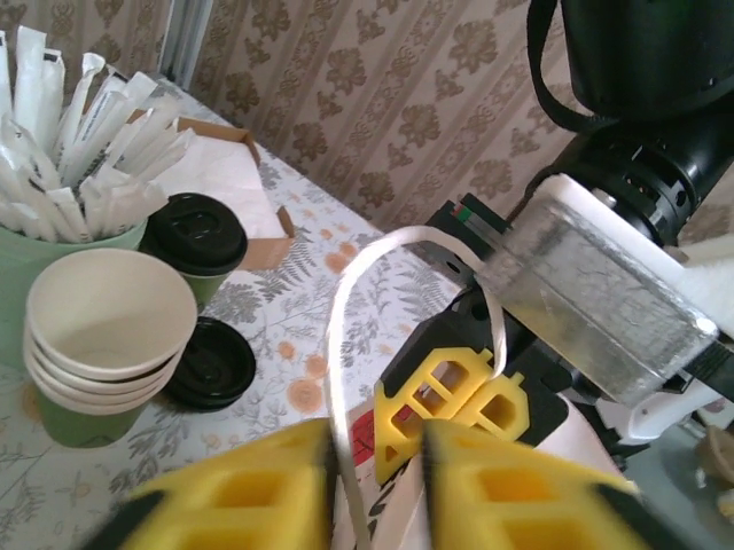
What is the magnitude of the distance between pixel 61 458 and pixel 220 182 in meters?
0.340

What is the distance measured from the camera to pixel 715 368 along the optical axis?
86 millimetres

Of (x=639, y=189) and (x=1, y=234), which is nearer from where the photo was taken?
(x=639, y=189)

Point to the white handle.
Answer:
(343, 299)

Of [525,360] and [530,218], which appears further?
[525,360]

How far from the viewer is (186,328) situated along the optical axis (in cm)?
27.9

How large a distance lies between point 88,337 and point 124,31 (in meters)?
0.513

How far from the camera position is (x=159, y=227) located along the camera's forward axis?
36.0cm

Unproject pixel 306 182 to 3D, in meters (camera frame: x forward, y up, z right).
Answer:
(0.723, 0.150, -0.104)

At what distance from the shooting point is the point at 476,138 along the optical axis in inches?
26.74

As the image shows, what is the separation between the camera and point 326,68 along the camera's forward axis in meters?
0.694

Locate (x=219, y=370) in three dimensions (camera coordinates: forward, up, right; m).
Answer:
(0.422, -0.090, -0.143)

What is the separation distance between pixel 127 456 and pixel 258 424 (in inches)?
4.46

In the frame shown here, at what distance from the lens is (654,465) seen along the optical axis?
63.9cm

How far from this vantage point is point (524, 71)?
2.010 feet

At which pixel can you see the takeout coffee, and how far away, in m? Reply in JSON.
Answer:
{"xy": [190, 234], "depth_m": 0.374}

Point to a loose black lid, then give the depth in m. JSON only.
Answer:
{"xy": [211, 361], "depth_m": 0.422}

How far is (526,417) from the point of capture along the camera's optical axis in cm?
14.7

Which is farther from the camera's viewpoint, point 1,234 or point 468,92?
point 468,92

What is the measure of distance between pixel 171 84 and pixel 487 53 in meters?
0.497
